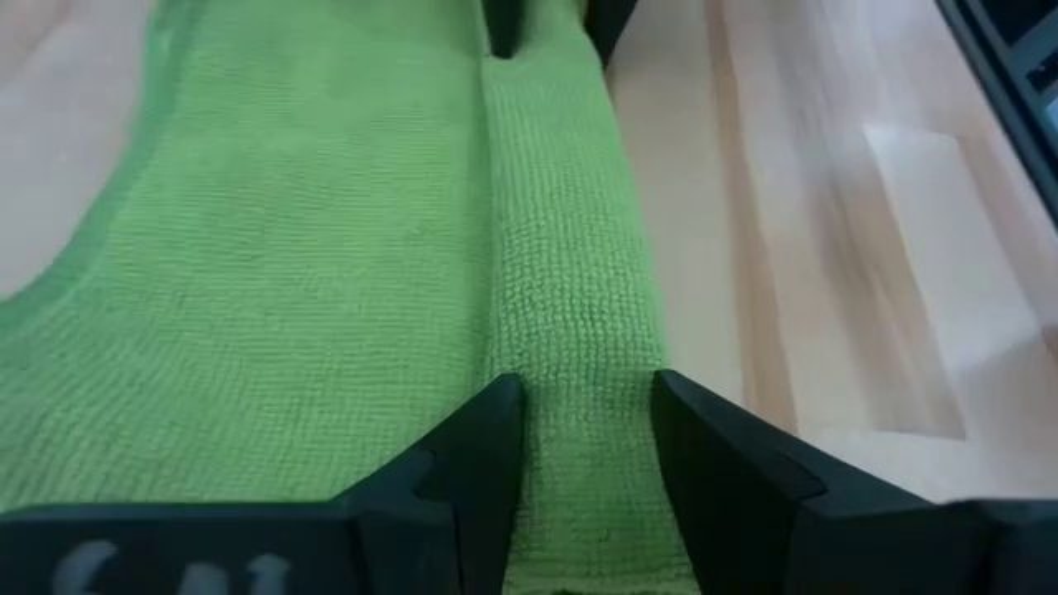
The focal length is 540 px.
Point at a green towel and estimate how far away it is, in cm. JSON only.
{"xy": [354, 247], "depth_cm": 14.3}
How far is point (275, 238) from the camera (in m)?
0.14
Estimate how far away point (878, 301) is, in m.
0.16
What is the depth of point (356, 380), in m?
0.12
